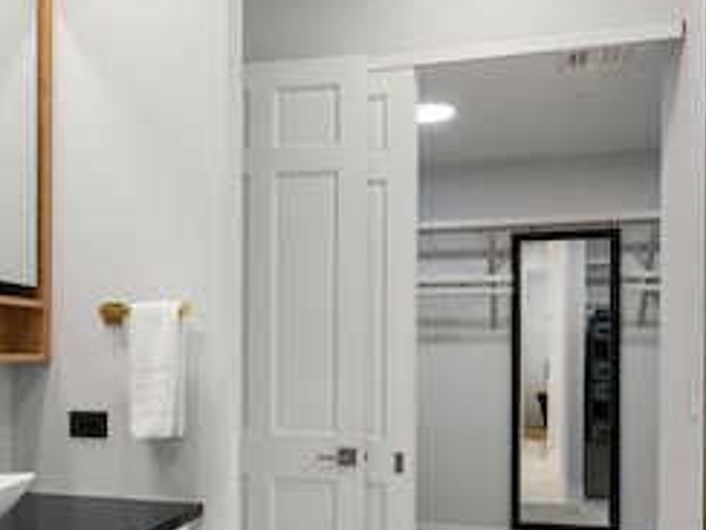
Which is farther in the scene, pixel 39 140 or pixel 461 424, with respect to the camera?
pixel 461 424

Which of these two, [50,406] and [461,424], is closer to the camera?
[50,406]

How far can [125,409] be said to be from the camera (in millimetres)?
1929

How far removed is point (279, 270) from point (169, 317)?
1149 mm

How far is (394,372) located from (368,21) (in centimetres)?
132

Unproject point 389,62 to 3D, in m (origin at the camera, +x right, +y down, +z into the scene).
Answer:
(0.11, -0.72, 3.06)

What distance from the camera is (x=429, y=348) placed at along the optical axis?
16.6ft

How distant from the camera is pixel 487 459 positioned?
491cm

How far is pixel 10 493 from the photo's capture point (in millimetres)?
1269

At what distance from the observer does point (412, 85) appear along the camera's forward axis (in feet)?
10.0

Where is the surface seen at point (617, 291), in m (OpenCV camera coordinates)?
(1.53, 0.20, 4.90)

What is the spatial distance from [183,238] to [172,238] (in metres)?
0.03

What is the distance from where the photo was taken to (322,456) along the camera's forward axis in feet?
9.34

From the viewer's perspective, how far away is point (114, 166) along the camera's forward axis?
201 cm

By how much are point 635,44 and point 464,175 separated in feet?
7.24

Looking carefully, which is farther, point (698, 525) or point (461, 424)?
point (461, 424)

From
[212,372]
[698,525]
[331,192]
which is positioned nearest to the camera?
[212,372]

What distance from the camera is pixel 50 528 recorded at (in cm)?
157

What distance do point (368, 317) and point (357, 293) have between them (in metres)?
0.10

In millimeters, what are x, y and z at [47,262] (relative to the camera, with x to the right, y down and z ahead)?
(-816, -2, 1991)

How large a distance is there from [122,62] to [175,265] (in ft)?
1.81

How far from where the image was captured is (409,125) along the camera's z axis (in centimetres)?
304

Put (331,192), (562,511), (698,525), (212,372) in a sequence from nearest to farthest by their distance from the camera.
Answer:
(212,372), (698,525), (331,192), (562,511)
